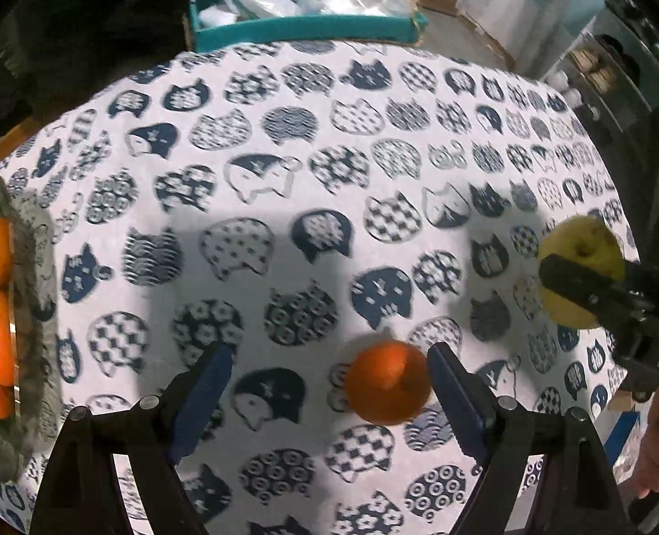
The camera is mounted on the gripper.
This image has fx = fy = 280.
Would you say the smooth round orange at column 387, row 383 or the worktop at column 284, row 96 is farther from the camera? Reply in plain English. The worktop is further away.
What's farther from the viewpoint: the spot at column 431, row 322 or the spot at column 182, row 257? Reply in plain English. The spot at column 431, row 322 is deeper.
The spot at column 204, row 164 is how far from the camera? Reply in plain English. Depth: 6.4 inches.
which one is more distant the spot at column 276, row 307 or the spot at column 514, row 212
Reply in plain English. That would be the spot at column 514, row 212.
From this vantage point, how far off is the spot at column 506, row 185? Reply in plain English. I'd say 8.6 inches.
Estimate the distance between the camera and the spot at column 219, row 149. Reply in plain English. The depth is 6.6 inches.
